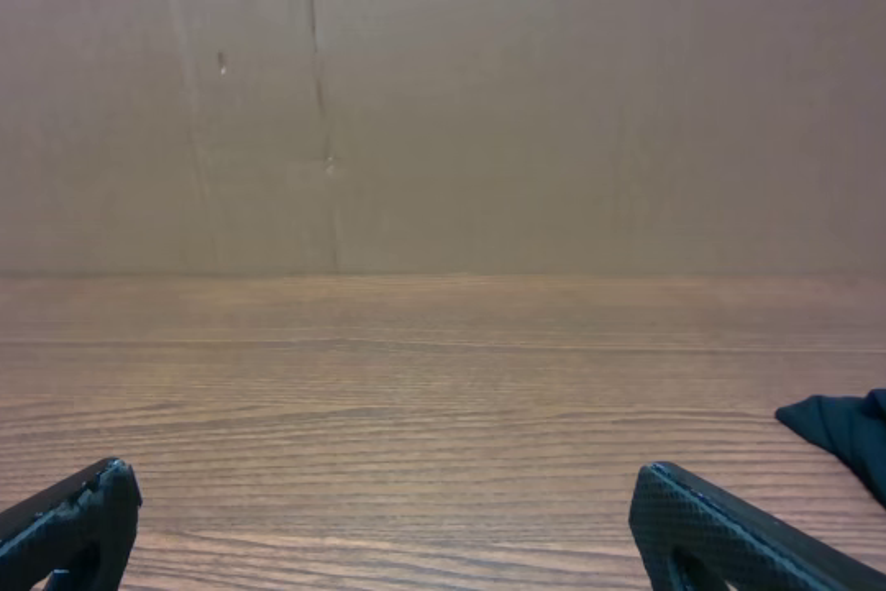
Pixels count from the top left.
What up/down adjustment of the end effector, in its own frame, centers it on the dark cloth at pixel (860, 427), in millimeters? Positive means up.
-146
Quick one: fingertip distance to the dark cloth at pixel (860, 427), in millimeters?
391
